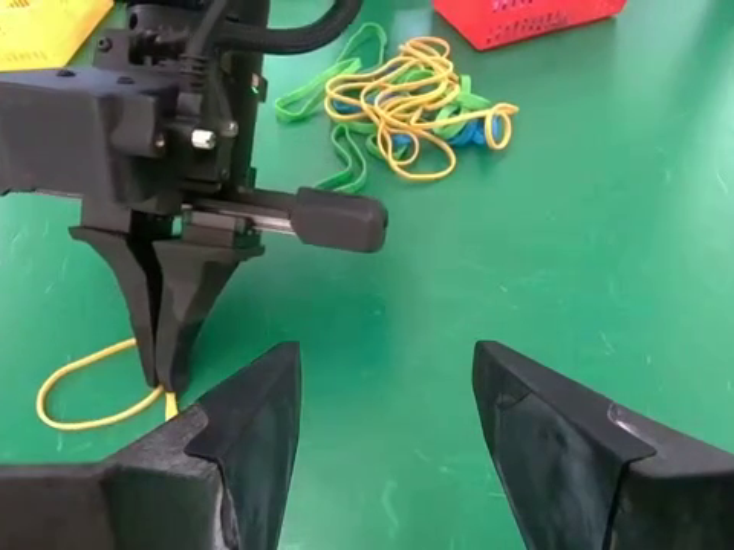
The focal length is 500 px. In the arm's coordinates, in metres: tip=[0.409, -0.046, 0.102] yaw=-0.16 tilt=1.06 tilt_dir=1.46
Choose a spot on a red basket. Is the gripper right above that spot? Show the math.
Red basket: pixel (491, 25)
Going straight down, the gripper lands at: (392, 506)
Offset right in the image ≈ 0.095 m
Offset up in the image ≈ 0.320 m
Image right, in the arm's axes = (cos(yaw), sin(yaw)) = (cos(-0.16), sin(-0.16)) = (0.987, -0.159)
Image up, in the arm's axes = (-sin(yaw), cos(yaw)) = (0.159, 0.987)
Move = offset right * image right + offset up * image up = 0.095 * (0.987, -0.159) + 0.320 * (0.159, 0.987) = (0.145, 0.301) m
Target = tip + move = (0.409, -0.046) + (0.145, 0.301) = (0.554, 0.255) m
Distance to move = sqrt(0.145^2 + 0.301^2) = 0.334 m
Lined up (within 0.02 m)? 0.334 >= 0.02, so no
